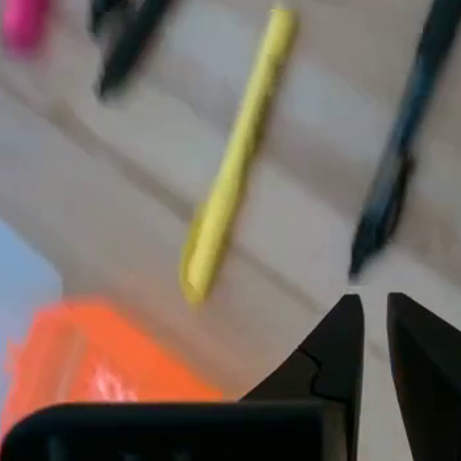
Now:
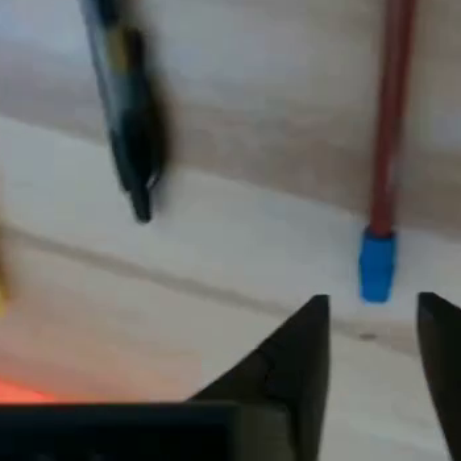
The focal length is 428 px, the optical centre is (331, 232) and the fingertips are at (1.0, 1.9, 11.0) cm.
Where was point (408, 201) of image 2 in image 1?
out of view
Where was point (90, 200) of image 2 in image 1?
[313, 249]
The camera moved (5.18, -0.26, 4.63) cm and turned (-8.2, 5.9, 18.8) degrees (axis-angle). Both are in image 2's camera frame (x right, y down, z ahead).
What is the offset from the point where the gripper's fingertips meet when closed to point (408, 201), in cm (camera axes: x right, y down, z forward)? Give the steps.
Match in image 1: out of view, so can't triangulate
Estimated depth ≈ 12.6 cm
Right of the camera = (x − centre x) × depth ÷ focal length = (408 − 331) × 12.6 ÷ 428 = 2.3 cm
Down from the camera = (y − centre y) × depth ÷ focal length = (201 − 232) × 12.6 ÷ 428 = -0.9 cm
Offset = (right, down, depth) − fingertips = (2.3, -0.9, 12.6) − (1.0, 1.9, 11.0) = (1.3, -2.8, 1.6) cm
Would closing now pinch that exact spot? no
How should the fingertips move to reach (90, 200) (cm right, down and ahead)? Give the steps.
Match in image 1: (313, 249)
Lens distortion: small
Without the rotation = (313, 249) rotated by (8.2, -5.9, -18.8) degrees = (266, 201)
Shift in x = 266 − 90 = 176 px
Pixels from centre = 266 − 331 = -65 px
Depth = (focal length × move right − pixels from centre × move ahead) ÷ shift = (428 × 5.18 − (-65) × 4.63) ÷ 176 = (2217.04 − (-300.95)) ÷ 176 = 2517.99 ÷ 176 = 14.3 cm
Right of the camera = (x − centre x) × depth ÷ focal length = (90 − 331) × 14.3 ÷ 428 = -8.1 cm
Down from the camera = (y − centre y) × depth ÷ focal length = (200 − 232) × 14.3 ÷ 428 = -1.1 cm
Offset = (right, down, depth) − fingertips = (-8.1, -1.1, 14.3) − (1.0, 1.9, 11.0) = (-9.1, -3.0, 3.3) cm
Would closing now pinch that exact spot? no
